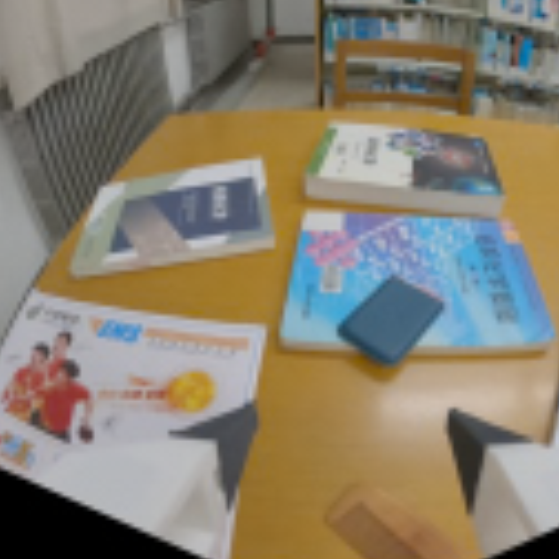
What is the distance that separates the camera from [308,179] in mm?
487

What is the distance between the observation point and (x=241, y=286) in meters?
0.407

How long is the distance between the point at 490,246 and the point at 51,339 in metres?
0.506

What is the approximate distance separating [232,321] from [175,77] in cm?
269.8

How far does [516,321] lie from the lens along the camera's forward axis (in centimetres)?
31.6

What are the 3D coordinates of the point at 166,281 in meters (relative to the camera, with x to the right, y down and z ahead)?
(-0.128, 0.005, 0.423)

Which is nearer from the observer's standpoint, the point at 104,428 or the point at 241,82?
the point at 104,428

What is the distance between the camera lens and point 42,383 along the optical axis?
13.37 inches

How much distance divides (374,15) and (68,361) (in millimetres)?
2305

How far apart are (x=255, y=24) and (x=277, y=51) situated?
43.2 cm

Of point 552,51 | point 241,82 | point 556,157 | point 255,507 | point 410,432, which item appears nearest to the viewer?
point 255,507

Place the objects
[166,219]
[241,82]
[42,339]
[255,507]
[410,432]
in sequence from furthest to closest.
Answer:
[241,82], [166,219], [42,339], [410,432], [255,507]

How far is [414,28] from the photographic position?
180.8 centimetres

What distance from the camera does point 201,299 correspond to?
400mm

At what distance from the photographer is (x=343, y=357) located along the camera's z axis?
1.107ft

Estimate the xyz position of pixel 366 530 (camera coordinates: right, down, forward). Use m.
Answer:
(0.051, 0.181, 0.228)

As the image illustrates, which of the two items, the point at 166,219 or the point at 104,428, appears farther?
the point at 166,219

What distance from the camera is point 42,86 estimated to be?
3.364 feet

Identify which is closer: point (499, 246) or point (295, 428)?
point (295, 428)

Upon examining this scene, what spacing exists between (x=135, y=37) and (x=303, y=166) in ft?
5.615

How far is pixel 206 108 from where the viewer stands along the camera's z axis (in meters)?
2.640

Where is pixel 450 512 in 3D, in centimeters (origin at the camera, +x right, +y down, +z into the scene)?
(11.5, 17.8, 22.8)

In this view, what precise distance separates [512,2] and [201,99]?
7.620 ft
